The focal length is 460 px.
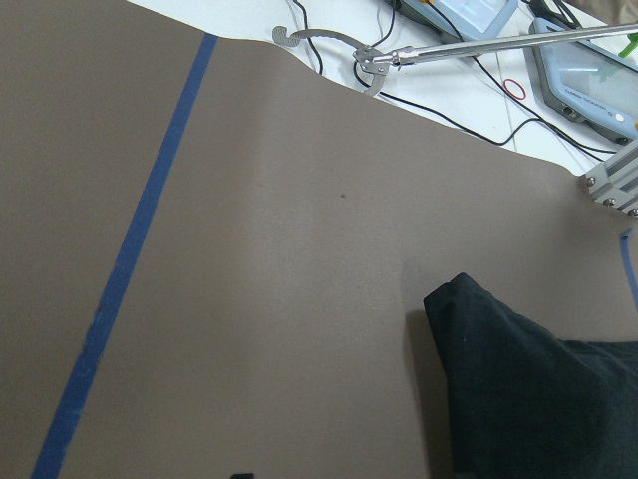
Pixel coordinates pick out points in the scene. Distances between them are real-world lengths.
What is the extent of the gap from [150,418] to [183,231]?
10.4 centimetres

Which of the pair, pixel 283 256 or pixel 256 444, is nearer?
pixel 256 444

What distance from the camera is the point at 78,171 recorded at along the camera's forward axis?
0.867ft

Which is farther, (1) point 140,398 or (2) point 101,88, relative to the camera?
(2) point 101,88

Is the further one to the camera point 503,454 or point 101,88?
point 101,88

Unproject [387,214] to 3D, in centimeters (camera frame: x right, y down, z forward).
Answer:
(4.9, -2.0, 33.8)

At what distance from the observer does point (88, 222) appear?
25.2cm

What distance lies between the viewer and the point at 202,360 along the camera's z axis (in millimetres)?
238

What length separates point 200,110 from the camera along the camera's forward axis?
0.320m

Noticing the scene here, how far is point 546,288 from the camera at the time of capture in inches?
14.25

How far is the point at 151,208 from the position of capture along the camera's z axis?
0.884 ft

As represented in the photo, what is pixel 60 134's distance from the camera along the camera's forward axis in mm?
271

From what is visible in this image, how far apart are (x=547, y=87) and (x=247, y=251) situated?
64.7cm

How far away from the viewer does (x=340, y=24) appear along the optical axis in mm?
630

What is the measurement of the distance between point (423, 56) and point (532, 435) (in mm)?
477

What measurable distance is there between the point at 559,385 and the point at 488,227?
0.130m

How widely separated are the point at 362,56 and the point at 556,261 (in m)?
0.338

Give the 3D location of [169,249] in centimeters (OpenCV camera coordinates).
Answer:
(-8.4, 0.4, 26.1)

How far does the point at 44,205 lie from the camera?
247mm

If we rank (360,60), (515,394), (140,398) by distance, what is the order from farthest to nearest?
(360,60), (515,394), (140,398)

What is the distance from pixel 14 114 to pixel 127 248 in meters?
0.107

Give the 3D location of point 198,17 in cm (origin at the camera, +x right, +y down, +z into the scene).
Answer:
(-13.8, -25.8, 53.1)

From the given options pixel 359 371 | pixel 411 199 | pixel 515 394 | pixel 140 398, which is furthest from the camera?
pixel 411 199
